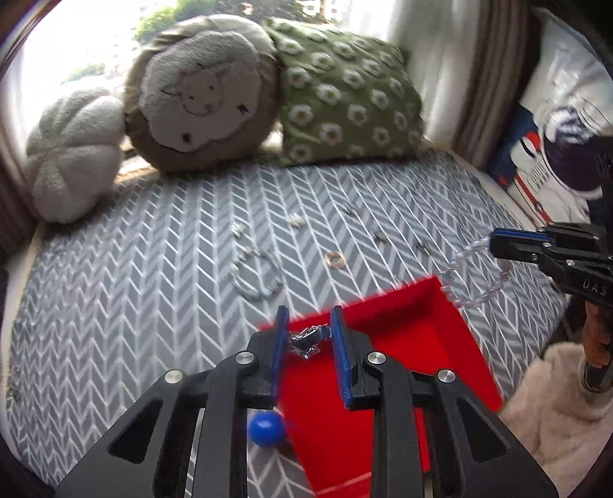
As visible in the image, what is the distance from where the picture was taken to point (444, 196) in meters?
0.424

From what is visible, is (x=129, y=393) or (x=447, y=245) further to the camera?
(x=447, y=245)

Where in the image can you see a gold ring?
(334,260)

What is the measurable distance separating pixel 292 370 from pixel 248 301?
0.094m

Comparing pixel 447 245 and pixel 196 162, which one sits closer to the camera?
pixel 447 245

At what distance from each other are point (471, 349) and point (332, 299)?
173mm

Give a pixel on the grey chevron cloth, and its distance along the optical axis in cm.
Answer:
(153, 287), 26.0 cm

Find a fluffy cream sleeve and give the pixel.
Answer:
(556,414)

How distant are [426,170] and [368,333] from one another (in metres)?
0.456

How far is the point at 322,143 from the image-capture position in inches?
16.76

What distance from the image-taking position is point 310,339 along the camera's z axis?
0.121 metres

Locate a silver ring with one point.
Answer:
(308, 340)

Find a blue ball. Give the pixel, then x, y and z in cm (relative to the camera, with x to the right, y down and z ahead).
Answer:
(266,428), at (-3.0, 13.5, 14.5)

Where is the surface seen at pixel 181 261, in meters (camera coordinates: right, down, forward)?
(-0.169, 0.009, 0.290)

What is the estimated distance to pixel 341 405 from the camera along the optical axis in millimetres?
193

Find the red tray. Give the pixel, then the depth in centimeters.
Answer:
(422, 345), 23.6 centimeters

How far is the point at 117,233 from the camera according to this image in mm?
312

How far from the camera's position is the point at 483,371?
171 millimetres

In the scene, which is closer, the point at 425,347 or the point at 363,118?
the point at 425,347

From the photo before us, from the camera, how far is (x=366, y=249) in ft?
1.068

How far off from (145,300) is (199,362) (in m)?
0.114

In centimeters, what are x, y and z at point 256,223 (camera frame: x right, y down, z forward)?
(-7.3, -4.6, 34.3)

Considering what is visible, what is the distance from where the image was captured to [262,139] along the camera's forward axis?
1.502 feet
